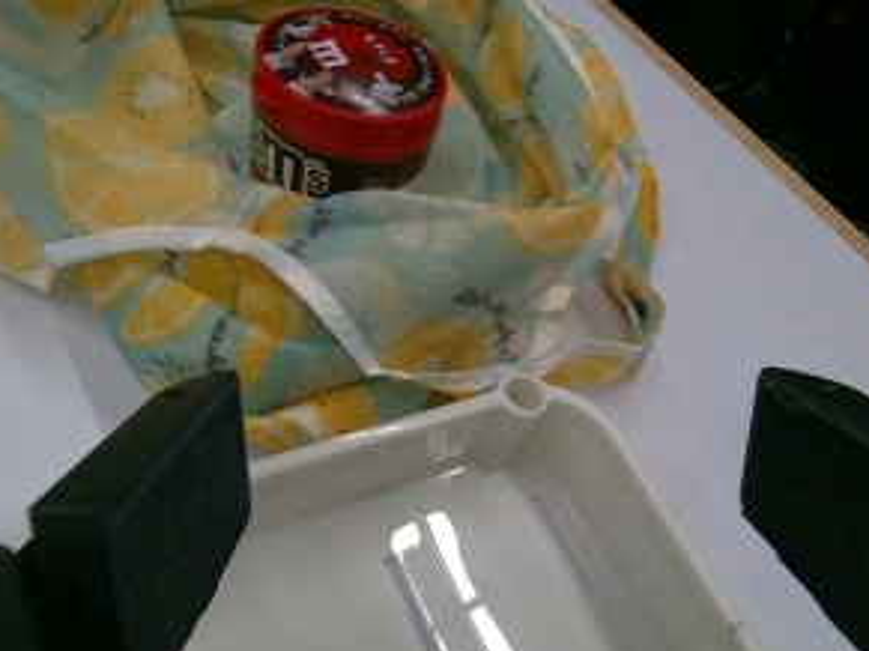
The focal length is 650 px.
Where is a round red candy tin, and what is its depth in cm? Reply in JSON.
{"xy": [347, 82], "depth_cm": 20.2}
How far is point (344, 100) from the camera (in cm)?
19.8
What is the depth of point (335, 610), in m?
0.18
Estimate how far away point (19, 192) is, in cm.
18.9
